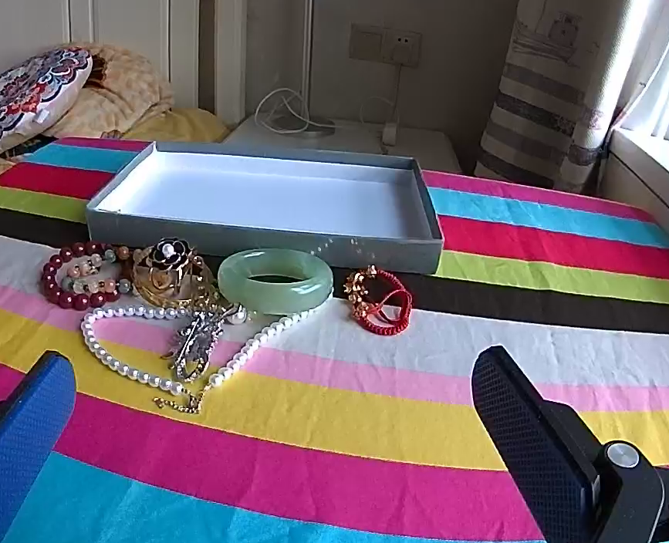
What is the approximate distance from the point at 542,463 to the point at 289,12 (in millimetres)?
1191

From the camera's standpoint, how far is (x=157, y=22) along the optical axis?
3.435ft

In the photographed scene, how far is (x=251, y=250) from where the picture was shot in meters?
0.35

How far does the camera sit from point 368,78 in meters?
1.13

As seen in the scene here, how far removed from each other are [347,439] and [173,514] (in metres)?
0.10

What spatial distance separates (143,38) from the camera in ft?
3.52

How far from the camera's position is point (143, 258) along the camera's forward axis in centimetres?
31.9

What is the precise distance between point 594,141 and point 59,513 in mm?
736

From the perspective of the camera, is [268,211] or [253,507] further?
[268,211]

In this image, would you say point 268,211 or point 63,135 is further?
point 63,135

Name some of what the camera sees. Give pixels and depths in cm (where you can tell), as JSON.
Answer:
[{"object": "tray", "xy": [263, 237], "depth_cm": 35.8}, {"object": "free-standing bangle", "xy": [275, 282]}, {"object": "brooch", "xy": [194, 342], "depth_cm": 28.6}]

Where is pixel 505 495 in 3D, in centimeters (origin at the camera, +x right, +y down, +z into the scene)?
(9.1, 11.8, 21.9)

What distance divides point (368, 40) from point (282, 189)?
0.78 meters

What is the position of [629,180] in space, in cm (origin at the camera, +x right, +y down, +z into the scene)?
(43.8, -12.0, 59.5)

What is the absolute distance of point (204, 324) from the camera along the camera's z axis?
299 millimetres

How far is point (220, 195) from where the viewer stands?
45.5cm

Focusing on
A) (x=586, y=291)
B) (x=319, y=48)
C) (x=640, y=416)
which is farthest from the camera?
(x=319, y=48)

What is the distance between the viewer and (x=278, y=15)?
3.471 feet
